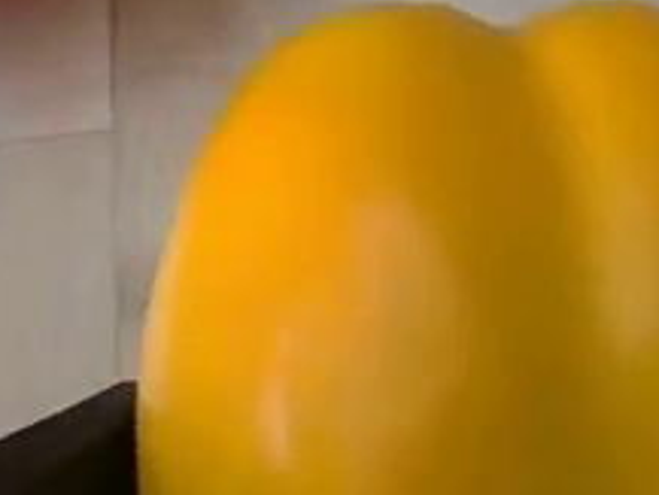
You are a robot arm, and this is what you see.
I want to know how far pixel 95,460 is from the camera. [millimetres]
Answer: 92
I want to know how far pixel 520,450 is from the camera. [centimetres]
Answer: 7.8
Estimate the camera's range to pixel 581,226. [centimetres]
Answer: 8.3
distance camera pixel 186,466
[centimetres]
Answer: 8.8
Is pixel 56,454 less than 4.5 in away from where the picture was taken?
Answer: Yes.
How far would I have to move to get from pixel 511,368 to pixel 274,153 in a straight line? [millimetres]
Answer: 28
